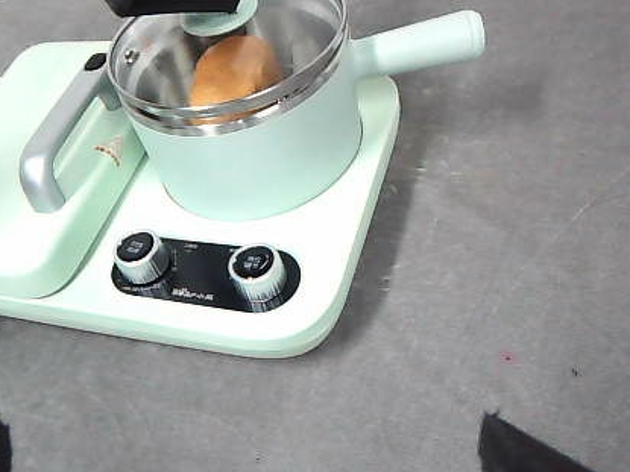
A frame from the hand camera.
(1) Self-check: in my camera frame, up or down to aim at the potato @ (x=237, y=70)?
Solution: Up.
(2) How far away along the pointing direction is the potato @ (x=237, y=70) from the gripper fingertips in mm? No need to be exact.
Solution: Around 350 millimeters.
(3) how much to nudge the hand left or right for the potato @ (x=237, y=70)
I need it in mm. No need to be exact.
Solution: Left by 5 millimeters.
